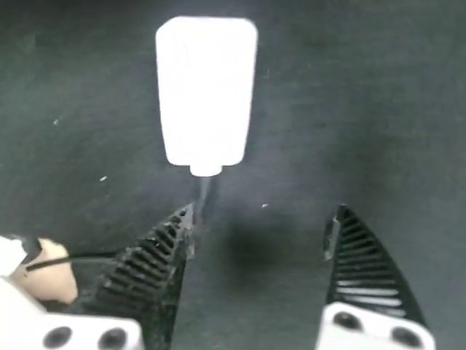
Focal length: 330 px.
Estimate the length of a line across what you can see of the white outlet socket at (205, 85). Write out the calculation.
Actual size: about 6.2 cm
Edges: (203, 176), (207, 17)
Size in pixels = sqrt((207 - 203)^2 + (176 - 17)^2) = 159 px
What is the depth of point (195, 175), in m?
0.15
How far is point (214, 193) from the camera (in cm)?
15.2
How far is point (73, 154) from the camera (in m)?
0.14
